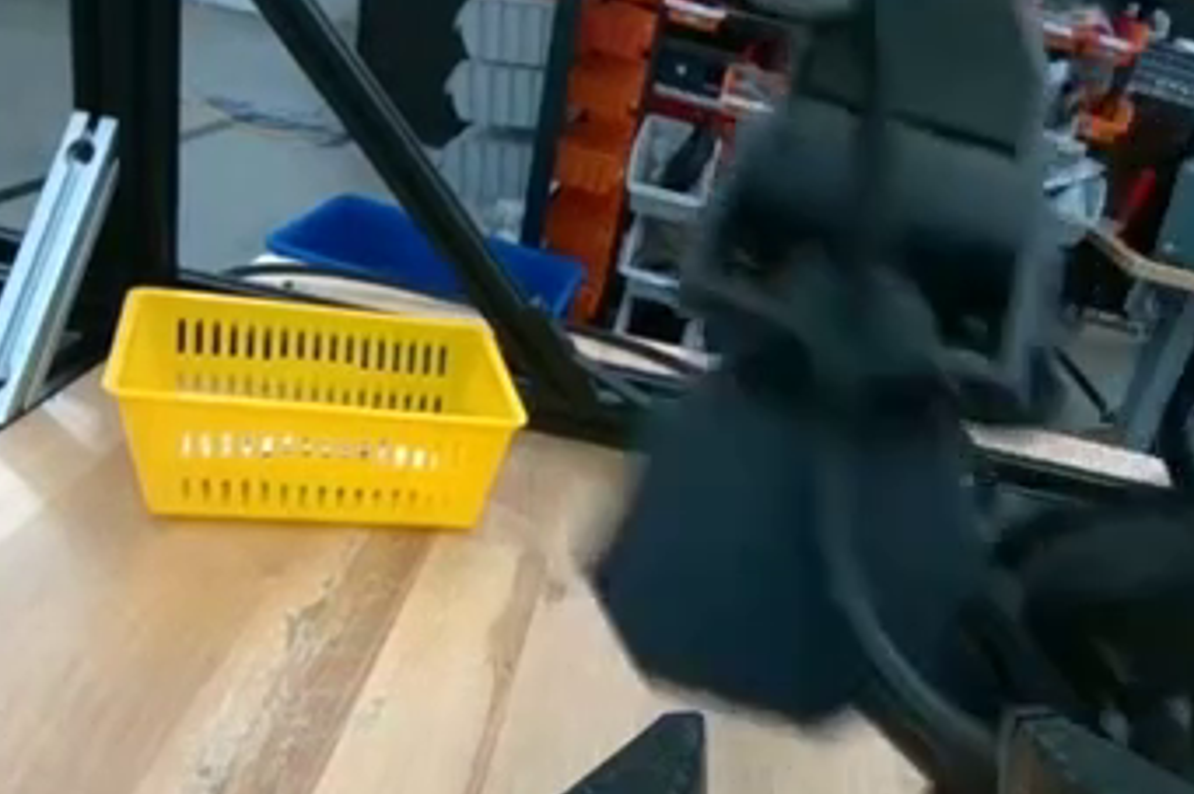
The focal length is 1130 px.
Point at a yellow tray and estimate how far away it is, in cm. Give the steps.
Position in the image: (309, 414)
Endpoints: (115, 401), (525, 418)
Apparent size = sqrt((525 - 115)^2 + (418 - 401)^2) = 410 px
True size ≈ 14.7 cm
Depth = focal length * true size / apparent size = 1130 * 14.7 / 410 = 40.5 cm
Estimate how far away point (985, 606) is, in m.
0.20
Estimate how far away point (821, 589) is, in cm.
18.6
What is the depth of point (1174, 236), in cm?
203.7
